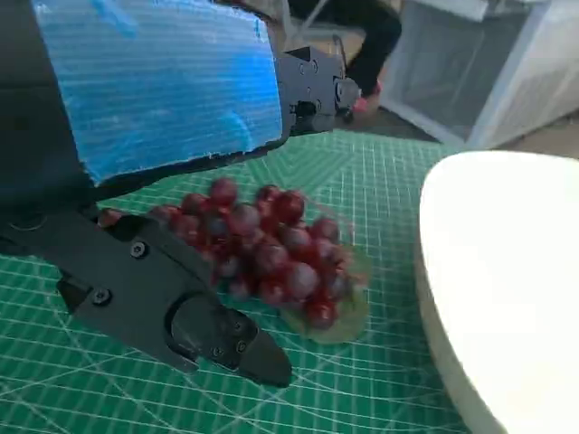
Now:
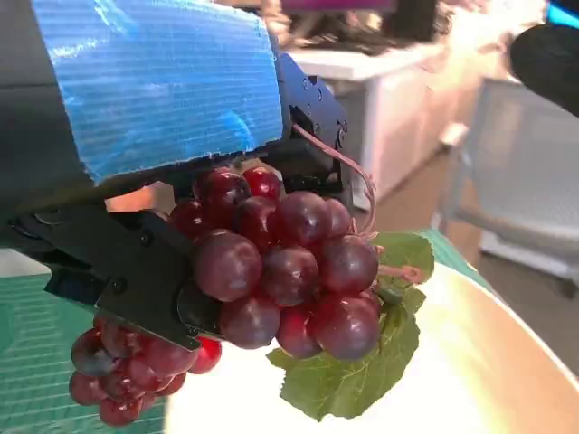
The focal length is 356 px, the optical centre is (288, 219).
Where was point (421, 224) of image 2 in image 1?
hidden
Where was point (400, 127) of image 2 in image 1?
[542, 74]
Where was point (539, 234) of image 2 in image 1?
out of view
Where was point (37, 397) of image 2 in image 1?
hidden
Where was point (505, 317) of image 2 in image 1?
out of view
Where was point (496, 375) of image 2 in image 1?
out of view
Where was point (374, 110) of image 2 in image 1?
[524, 46]
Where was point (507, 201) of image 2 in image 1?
out of view
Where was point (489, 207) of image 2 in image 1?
out of view
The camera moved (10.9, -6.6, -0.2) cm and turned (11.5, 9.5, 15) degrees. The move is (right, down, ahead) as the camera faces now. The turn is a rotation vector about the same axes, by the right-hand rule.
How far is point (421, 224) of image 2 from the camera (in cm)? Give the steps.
In image 1: hidden, so can't triangulate
Estimated depth ≈ 173.8 cm
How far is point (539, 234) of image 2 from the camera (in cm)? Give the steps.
In image 1: out of view, so can't triangulate
Estimated depth ≈ 92.7 cm
